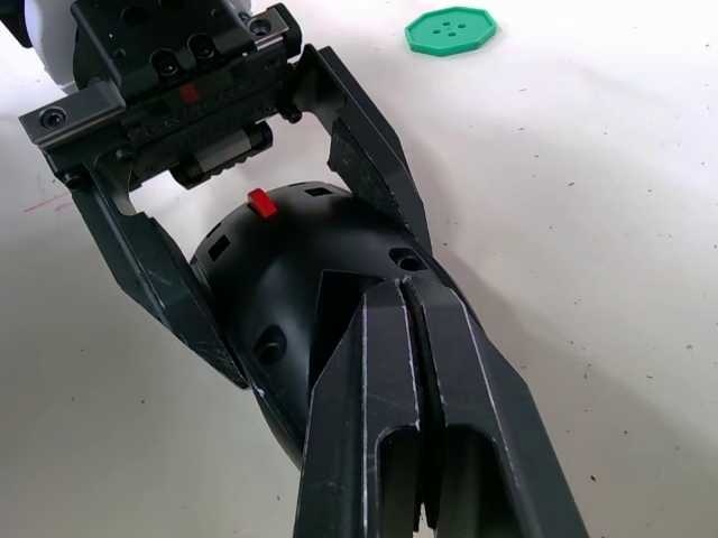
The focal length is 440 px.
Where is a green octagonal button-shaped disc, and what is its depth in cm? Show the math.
Location: (444, 33)
Edges: (407, 40), (493, 21)
Span in the image = √((493 - 407)² + (40 - 21)²) = 88 px
Actual span ≈ 4.6 cm
Distance from the camera = focal length · actual span / span in the image = 440 · 4.6 / 88 = 23.0 cm
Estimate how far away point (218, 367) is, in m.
0.111
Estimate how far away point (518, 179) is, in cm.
16.3
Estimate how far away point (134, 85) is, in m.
0.108
